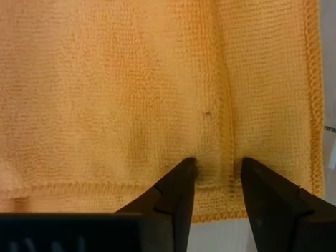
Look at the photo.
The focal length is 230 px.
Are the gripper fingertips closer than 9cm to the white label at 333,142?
Yes
